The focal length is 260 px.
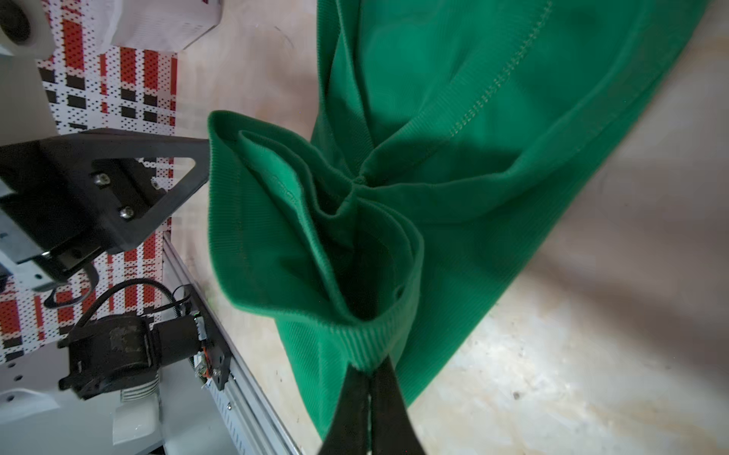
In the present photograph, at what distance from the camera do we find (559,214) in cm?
11.1

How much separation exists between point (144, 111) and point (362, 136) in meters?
0.605

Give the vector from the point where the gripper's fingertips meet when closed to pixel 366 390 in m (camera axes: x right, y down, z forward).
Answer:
(0.000, -0.006, -0.023)

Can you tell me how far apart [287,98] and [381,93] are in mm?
129

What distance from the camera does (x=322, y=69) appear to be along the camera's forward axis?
18.9 cm

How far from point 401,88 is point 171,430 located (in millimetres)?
895

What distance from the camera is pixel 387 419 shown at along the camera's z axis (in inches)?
2.45

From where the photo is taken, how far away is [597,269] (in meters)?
0.107

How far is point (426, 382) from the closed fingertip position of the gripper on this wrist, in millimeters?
76

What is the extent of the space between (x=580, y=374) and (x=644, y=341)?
0.089 feet

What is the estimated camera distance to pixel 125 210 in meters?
0.155

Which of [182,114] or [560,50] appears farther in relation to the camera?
[182,114]

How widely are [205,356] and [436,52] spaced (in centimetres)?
49.2

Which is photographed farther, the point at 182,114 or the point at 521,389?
the point at 182,114

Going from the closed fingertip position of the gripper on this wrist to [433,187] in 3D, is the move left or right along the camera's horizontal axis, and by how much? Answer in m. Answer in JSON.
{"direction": "right", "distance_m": 0.033}

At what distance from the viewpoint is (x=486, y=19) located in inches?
4.74

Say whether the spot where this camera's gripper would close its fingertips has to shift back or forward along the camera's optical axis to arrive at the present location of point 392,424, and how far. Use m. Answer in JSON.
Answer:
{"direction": "back", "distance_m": 0.033}

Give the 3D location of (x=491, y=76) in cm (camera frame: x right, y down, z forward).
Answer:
(5.6, -6.2, 11.6)

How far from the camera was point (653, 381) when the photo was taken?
0.098 metres

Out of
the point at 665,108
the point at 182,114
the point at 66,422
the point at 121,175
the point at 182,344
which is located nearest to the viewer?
the point at 665,108

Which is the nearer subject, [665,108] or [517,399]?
[665,108]

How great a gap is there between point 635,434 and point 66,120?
2.596ft

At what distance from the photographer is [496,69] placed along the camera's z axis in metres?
0.115

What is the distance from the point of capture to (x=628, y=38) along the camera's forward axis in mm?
89

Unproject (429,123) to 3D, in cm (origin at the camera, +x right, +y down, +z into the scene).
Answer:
(3.1, -4.8, 13.4)

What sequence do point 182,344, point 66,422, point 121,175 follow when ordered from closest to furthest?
point 121,175 → point 182,344 → point 66,422

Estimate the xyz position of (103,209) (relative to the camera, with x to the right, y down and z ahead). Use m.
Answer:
(-0.156, -0.007, 0.150)
